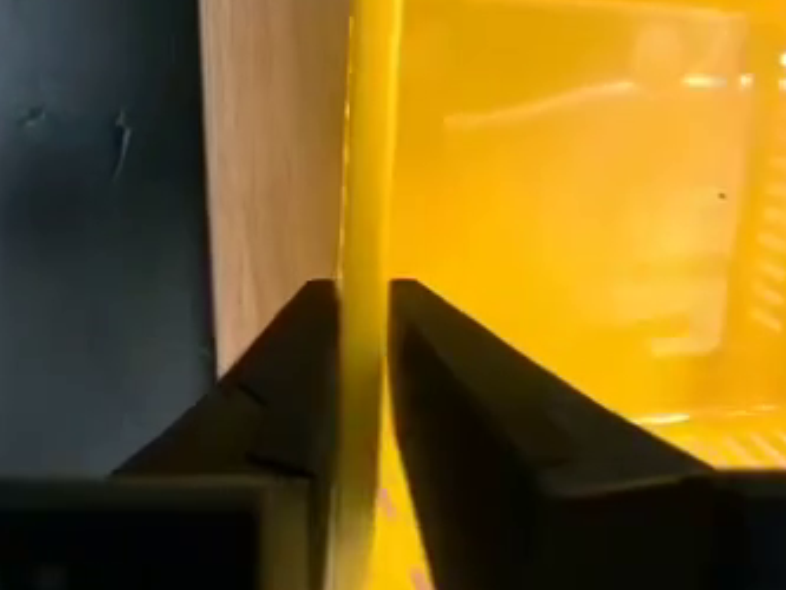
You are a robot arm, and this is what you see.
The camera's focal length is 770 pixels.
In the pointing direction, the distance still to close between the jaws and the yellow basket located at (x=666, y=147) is 9.6 cm.
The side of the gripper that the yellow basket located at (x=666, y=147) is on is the right.
